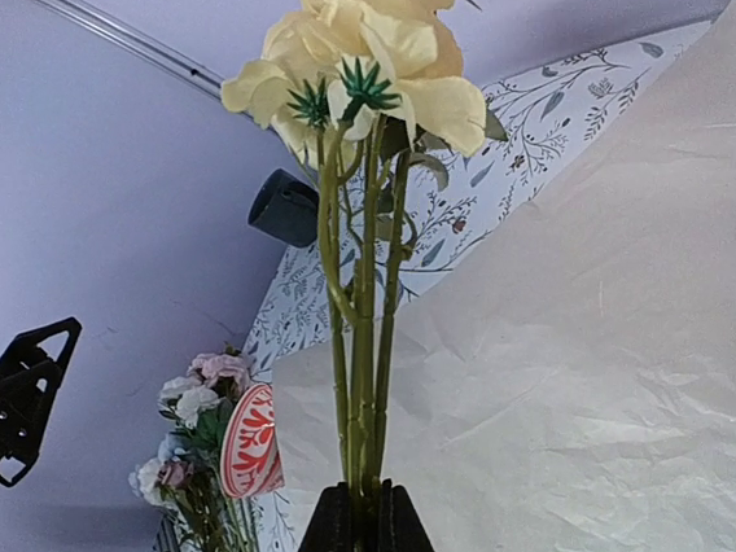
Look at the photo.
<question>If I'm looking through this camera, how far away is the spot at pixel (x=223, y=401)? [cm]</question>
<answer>55.3 cm</answer>
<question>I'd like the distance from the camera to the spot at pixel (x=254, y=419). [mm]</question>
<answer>435 mm</answer>
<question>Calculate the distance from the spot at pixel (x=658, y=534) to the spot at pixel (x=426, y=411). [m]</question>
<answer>0.184 m</answer>
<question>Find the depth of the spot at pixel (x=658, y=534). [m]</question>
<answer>0.145 m</answer>
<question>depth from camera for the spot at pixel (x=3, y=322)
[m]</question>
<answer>0.526 m</answer>
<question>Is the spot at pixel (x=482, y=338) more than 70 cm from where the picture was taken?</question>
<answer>no</answer>
